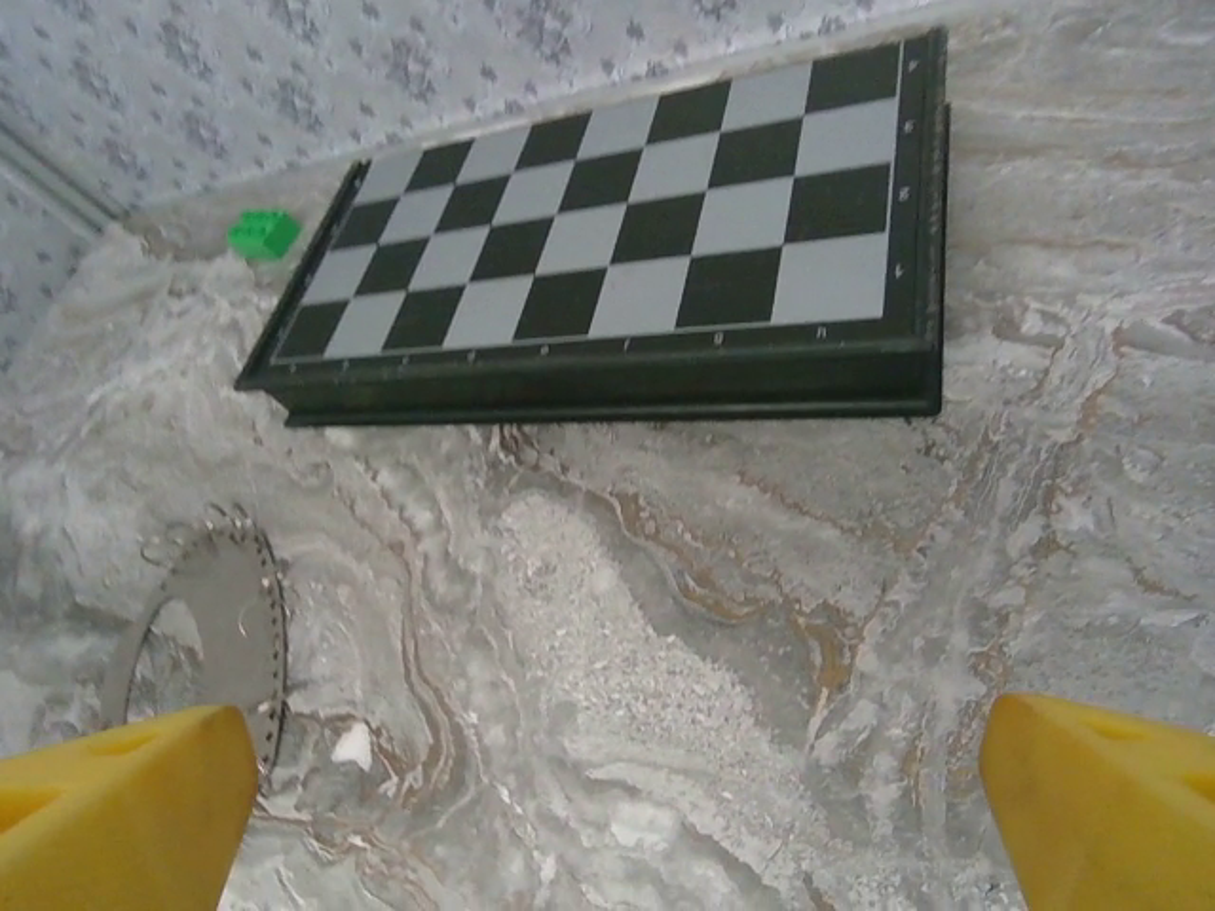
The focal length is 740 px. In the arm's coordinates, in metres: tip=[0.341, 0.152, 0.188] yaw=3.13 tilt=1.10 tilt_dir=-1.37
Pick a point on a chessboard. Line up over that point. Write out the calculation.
Chessboard: pixel (718, 247)
Where the gripper would land: (840, 872)
Error right in the image ≈ 0.000 m
Error up in the image ≈ 0.229 m
Image right, in the arm's axes = (cos(yaw), sin(yaw)) = (cos(3.13), sin(3.13)) = (-1.000, 0.012)
Image up, in the arm's axes = (-sin(yaw), cos(yaw)) = (-0.012, -1.000)
Move = error right × image right + error up × image up = 0.000 × (-1.000, 0.012) + 0.229 × (-0.012, -1.000) = (-0.003, -0.229) m
New position = tip + move = (0.341, 0.152) + (-0.003, -0.229) = (0.338, -0.077) m
Distance to move = √((-0.003)² + (-0.229)²) = 0.229 m
Lined up before moving (within 0.02 m)? 0.229 ≥ 0.02, so no
